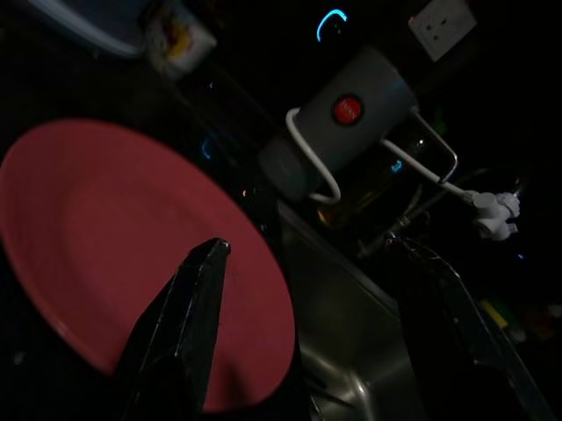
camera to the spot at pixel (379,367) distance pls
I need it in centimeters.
Maybe 74.6 centimeters.

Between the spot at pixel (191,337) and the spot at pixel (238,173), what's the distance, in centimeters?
About 42.4 centimeters.

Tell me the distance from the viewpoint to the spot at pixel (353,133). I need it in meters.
It's about 0.529 meters away.

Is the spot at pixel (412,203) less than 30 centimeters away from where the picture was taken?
no

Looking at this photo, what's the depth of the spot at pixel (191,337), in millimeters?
Maybe 73 millimeters.

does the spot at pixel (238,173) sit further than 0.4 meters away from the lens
yes

